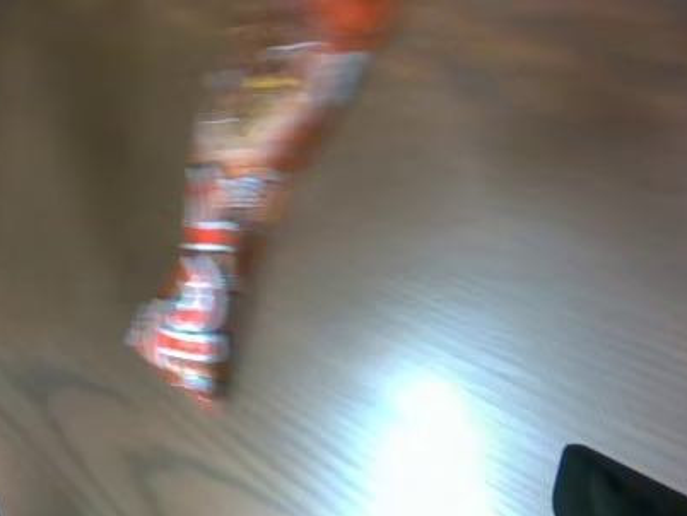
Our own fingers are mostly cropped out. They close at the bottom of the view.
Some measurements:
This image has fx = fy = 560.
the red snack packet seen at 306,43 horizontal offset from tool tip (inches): right: 0.6
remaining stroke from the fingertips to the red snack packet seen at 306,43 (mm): 141
